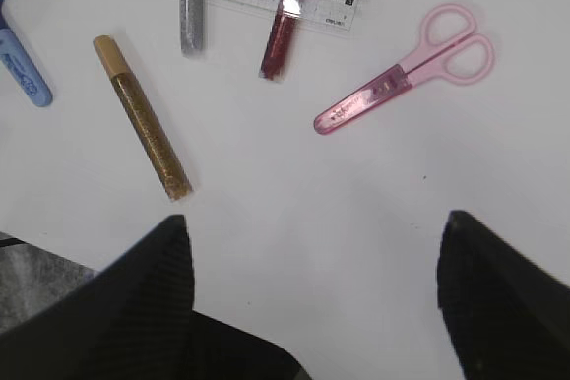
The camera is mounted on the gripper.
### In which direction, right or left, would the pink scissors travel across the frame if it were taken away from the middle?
right

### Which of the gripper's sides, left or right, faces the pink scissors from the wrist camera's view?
right

